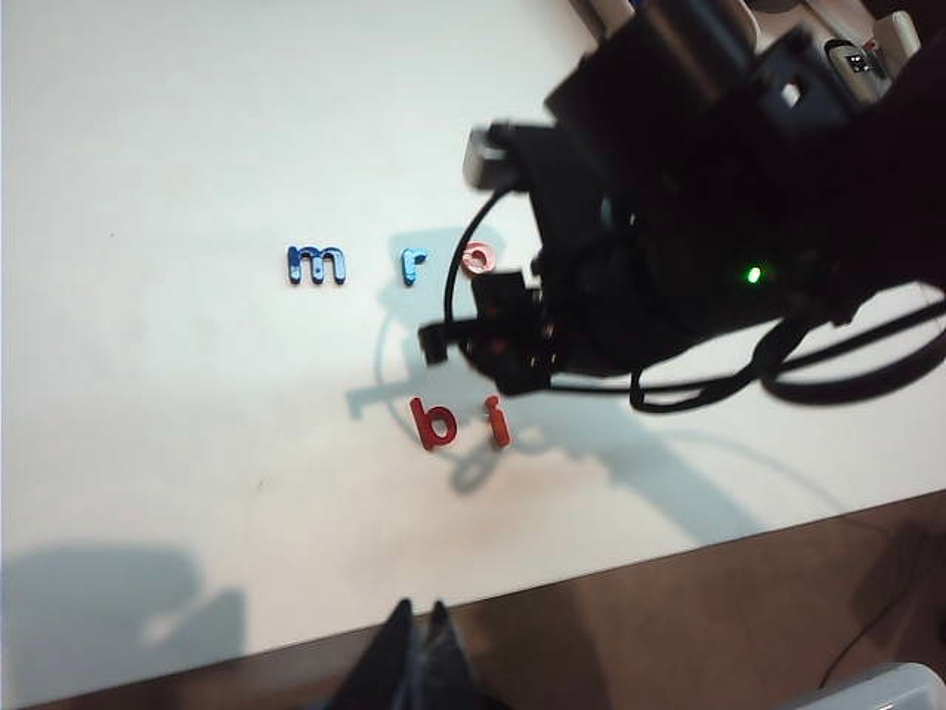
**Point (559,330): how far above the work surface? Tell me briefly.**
Measured up from the work surface, point (559,330) is at 13.8 cm.

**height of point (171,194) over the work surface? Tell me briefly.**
Measured up from the work surface, point (171,194) is at 0.0 cm.

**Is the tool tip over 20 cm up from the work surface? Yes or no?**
yes

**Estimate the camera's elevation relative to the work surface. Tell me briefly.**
The lens's height over the work surface is 38.5 cm.

